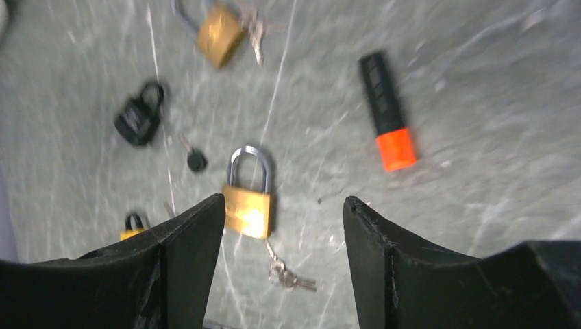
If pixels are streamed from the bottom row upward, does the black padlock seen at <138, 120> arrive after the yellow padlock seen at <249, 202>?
yes

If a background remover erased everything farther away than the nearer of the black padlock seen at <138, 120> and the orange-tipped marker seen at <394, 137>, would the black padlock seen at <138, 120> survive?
no

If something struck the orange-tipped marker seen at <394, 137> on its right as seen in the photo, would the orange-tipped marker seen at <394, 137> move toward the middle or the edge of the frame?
the middle

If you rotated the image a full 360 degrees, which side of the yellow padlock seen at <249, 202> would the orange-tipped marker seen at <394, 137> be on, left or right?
right

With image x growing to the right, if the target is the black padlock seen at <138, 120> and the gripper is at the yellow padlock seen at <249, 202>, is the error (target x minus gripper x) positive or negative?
negative

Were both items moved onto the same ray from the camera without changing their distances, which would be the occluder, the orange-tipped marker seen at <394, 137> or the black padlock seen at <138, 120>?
the orange-tipped marker

